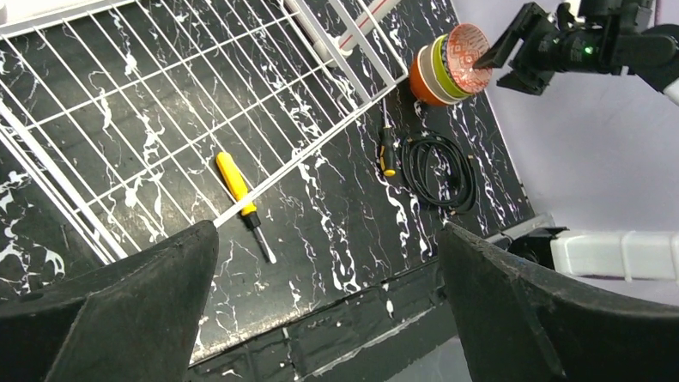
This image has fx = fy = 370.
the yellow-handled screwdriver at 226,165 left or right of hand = Left
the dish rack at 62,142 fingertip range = 359 mm
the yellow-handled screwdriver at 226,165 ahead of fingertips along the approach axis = 217 mm
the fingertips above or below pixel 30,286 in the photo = Above
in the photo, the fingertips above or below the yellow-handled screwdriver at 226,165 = Below
